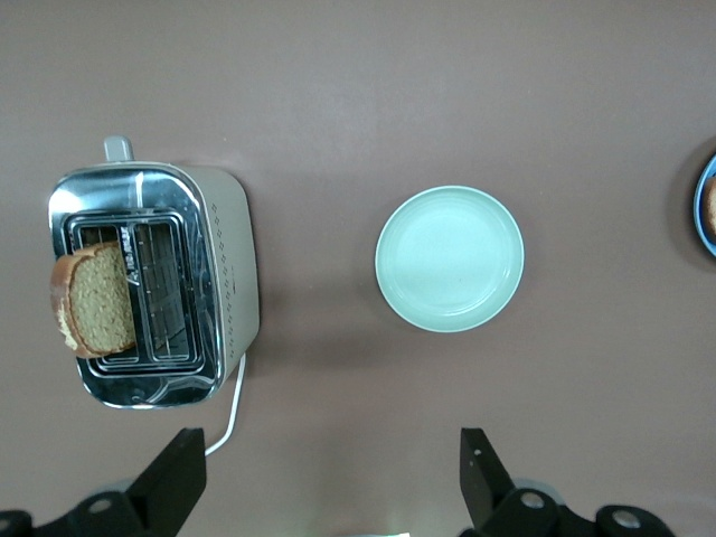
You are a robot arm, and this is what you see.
camera to the surface at (557,316) distance pls
Measure in centimeters. Use a full sentence.
=> Measured from the camera, the surface at (557,316) is 62.0 cm away.
What depth does the camera see the surface at (102,474) at in centimeters? Use a full sentence.
=> By my estimate, the surface at (102,474) is 67.1 cm from the camera.
What's the distance from my viewpoint to the surface at (670,469) in centimeters? Use a full sentence.
=> The distance between the lens and the surface at (670,469) is 67.0 cm.
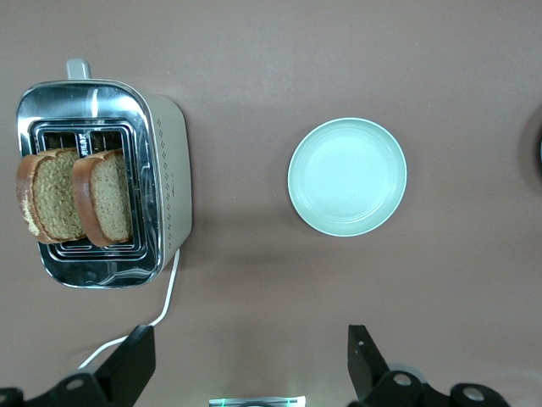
camera to the surface at (512,130) distance pls
Measure in centimeters. Use a full sentence.
=> Measured from the camera, the surface at (512,130) is 55.6 cm away.
What depth does the camera see the surface at (172,209) at in centimeters? Use a full sentence.
=> By my estimate, the surface at (172,209) is 44.1 cm from the camera.
What's the distance from my viewpoint to the surface at (229,125) in centimeters? Use a full sentence.
=> The distance between the lens and the surface at (229,125) is 54.5 cm.
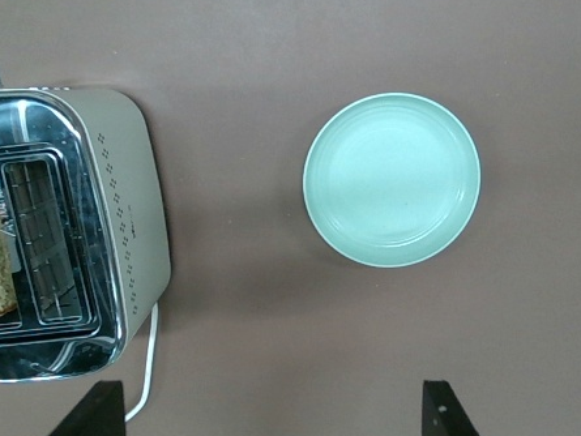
camera to the surface at (556,306) distance pls
Measure in centimeters. Use a full sentence.
=> Measured from the camera, the surface at (556,306) is 62.2 cm away.
What depth does the camera see the surface at (481,401) at in centimeters? Use a full sentence.
=> By my estimate, the surface at (481,401) is 65.7 cm from the camera.
What's the distance from my viewpoint to the surface at (340,375) in centimeters? Use a full sentence.
=> The distance between the lens and the surface at (340,375) is 65.1 cm.
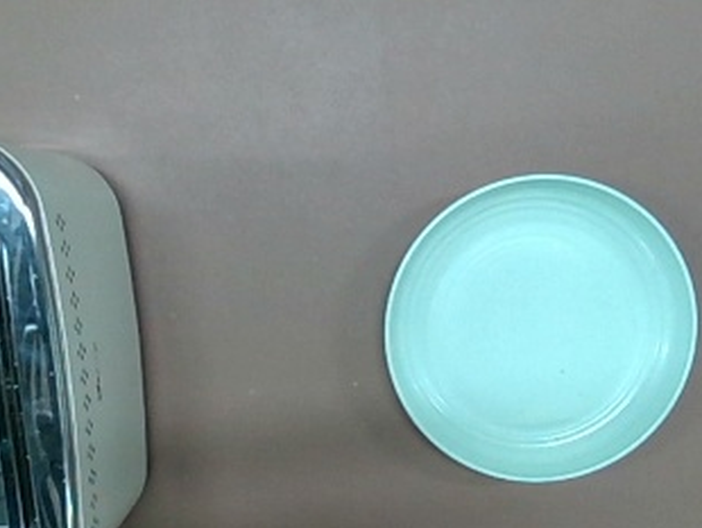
camera to the surface at (424,490) distance pls
Measure in centimeters. Use a full sentence.
=> Measured from the camera, the surface at (424,490) is 59.8 cm away.
What depth does the camera see the surface at (533,452) at in centimeters? Use a full sentence.
=> By my estimate, the surface at (533,452) is 58.8 cm from the camera.
What's the distance from my viewpoint to the surface at (329,377) in centimeters? Use a full sentence.
=> The distance between the lens and the surface at (329,377) is 59.2 cm.
